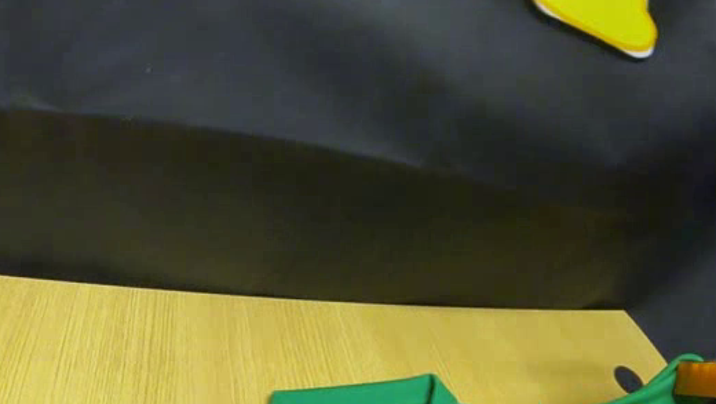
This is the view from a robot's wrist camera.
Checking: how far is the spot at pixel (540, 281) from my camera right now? 49.5 centimeters
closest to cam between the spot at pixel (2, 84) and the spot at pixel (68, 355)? The spot at pixel (2, 84)
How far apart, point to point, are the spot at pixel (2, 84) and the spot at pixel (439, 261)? 38.3 centimeters
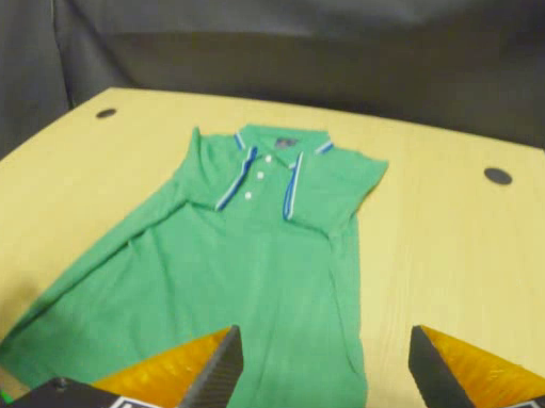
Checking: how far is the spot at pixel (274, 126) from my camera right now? 64.9 centimeters
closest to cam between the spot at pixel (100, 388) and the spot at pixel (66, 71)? The spot at pixel (100, 388)
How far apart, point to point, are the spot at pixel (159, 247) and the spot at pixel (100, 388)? 33.1 centimeters
